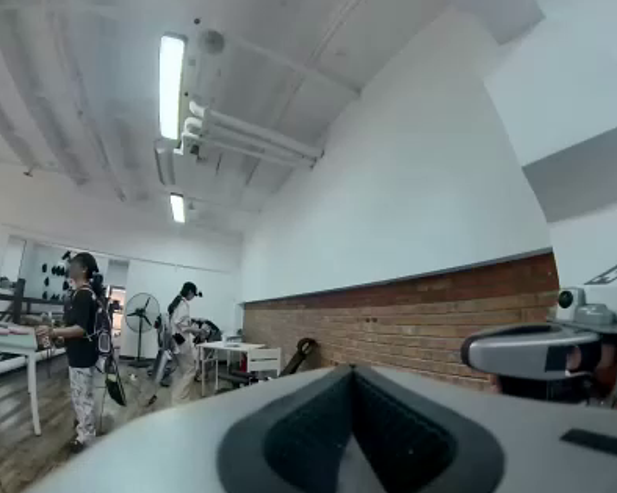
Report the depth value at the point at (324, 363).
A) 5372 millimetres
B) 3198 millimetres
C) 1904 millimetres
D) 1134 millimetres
C

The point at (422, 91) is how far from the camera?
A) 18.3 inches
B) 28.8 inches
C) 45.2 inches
C

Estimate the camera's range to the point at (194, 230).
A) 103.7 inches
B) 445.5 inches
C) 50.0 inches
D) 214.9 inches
D

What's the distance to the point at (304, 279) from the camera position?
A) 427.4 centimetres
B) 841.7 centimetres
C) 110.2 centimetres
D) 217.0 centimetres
D

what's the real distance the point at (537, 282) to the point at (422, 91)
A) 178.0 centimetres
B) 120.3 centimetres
B

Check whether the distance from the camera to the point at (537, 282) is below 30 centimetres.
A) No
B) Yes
A

